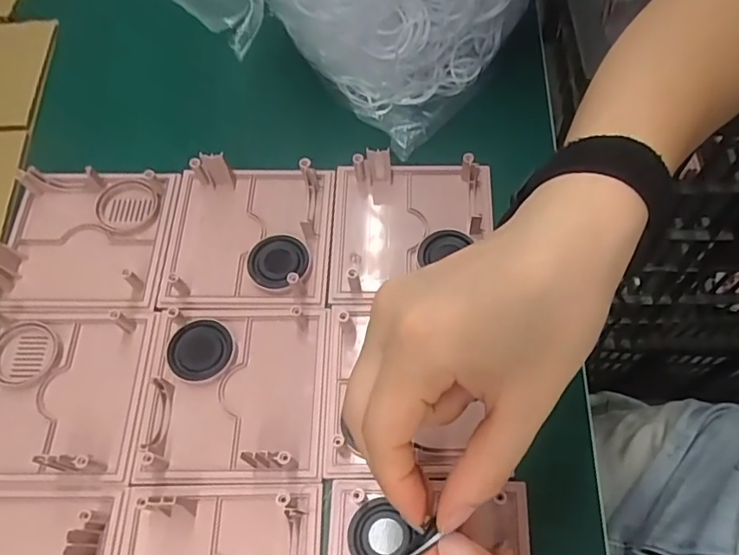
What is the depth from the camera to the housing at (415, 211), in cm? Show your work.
Edge pixels: (332, 227), (491, 227)
True size across the view ≈ 10.6 cm
Apparent size = 491 - 332 = 159 px
Focal length ≈ 540 px
Distance = focal length · true size / apparent size = 540 · 10.6 / 159 = 36.0 cm
